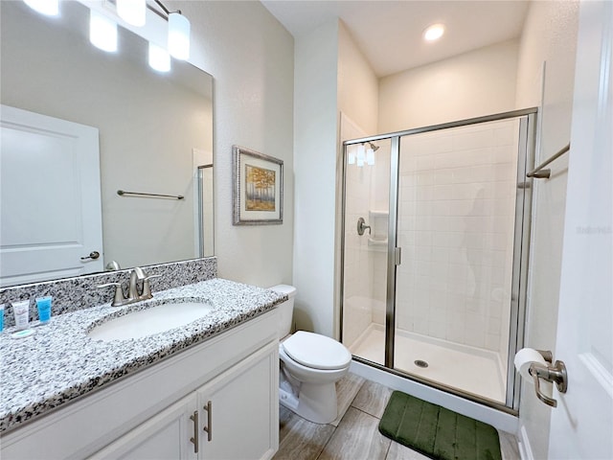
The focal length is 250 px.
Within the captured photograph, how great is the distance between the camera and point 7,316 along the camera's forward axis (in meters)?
0.81

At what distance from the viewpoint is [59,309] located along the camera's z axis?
0.92m

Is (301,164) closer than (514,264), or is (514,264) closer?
(514,264)

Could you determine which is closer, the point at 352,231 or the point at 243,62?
the point at 243,62

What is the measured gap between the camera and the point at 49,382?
1.80ft

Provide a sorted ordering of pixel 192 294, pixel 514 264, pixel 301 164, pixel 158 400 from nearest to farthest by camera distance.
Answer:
pixel 158 400
pixel 192 294
pixel 514 264
pixel 301 164

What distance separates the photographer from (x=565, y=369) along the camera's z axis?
1.63ft

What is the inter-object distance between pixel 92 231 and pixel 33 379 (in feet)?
2.04

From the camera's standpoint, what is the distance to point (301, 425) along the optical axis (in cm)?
148

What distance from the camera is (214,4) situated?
1.41 meters

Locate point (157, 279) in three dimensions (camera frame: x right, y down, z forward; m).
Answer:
(-0.72, 0.24, 1.21)

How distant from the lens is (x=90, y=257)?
102cm

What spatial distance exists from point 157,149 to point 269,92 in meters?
0.96

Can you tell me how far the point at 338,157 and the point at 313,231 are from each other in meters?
0.60

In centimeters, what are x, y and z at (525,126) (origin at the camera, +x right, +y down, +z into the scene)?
(127, -60, 145)

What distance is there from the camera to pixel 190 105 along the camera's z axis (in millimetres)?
1342

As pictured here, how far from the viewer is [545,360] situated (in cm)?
63

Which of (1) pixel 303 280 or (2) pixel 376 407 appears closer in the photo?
(2) pixel 376 407

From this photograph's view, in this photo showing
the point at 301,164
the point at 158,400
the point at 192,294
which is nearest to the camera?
the point at 158,400

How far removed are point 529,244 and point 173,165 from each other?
1.98 meters

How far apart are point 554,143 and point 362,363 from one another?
1.78 meters

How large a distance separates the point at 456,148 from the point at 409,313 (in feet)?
5.10

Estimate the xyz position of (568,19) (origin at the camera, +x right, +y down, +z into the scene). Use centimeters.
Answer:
(98, -78, 93)
